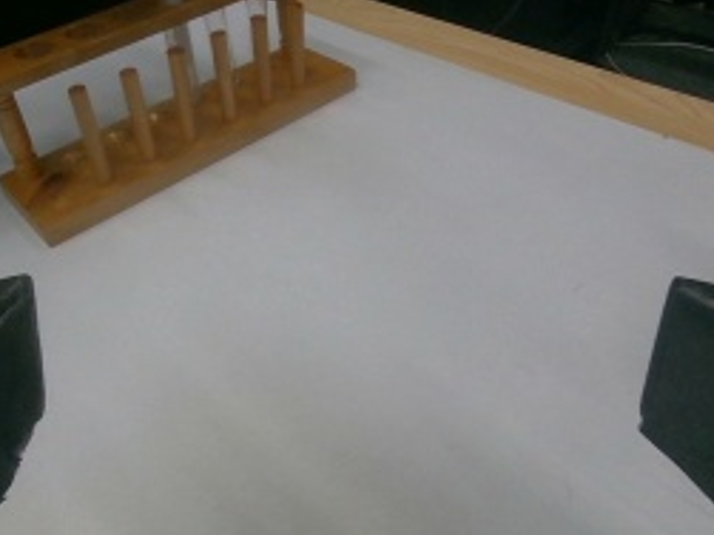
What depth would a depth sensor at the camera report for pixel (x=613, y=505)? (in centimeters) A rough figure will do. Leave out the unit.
23
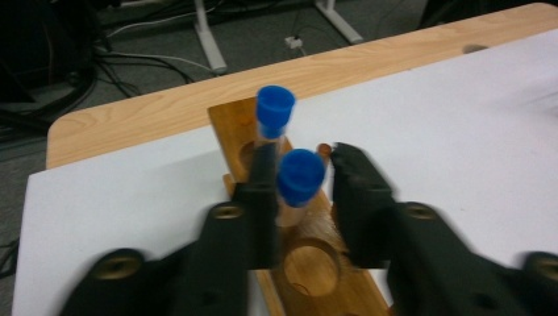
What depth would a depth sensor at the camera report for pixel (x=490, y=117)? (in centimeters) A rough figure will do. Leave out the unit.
30
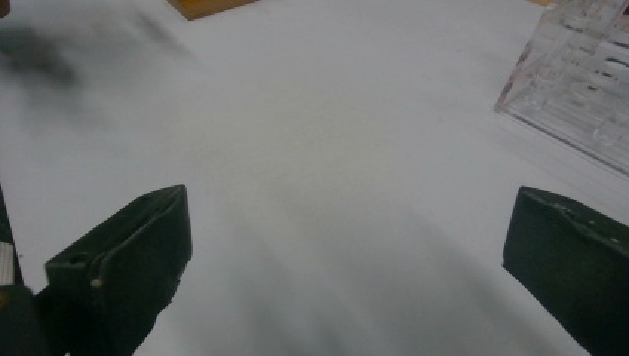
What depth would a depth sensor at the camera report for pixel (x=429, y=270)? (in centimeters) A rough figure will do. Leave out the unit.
16
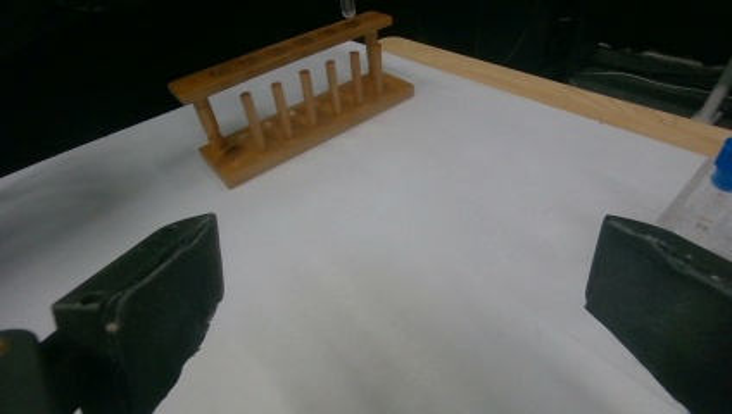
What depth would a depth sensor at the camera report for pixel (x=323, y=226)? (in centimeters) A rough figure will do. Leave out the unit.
30
